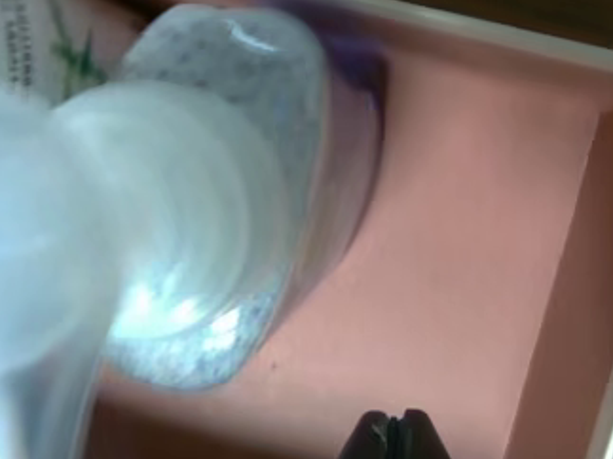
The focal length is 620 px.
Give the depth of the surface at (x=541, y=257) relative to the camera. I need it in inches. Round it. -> 8 in
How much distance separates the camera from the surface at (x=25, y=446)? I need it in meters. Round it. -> 0.10 m
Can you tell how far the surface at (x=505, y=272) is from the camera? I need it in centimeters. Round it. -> 21 cm
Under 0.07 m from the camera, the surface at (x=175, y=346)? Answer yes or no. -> No
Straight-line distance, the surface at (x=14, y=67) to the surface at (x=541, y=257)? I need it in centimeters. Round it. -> 16 cm
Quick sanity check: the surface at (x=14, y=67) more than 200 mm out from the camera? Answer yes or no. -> No
